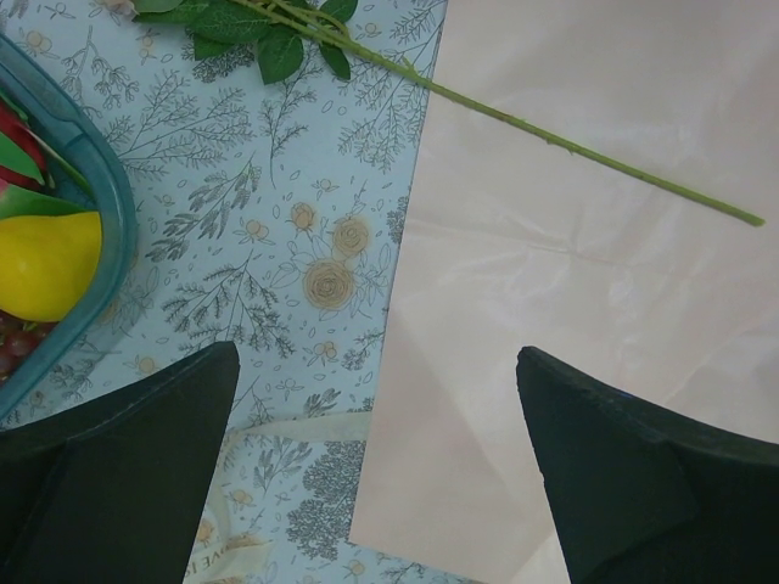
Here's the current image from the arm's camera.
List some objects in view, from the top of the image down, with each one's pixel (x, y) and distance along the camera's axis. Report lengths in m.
teal plastic basket: [55, 117], 0.270 m
pink paper sheet: [513, 240], 0.371 m
yellow lemon: [50, 263], 0.292 m
red grape: [40, 330], 0.346 m

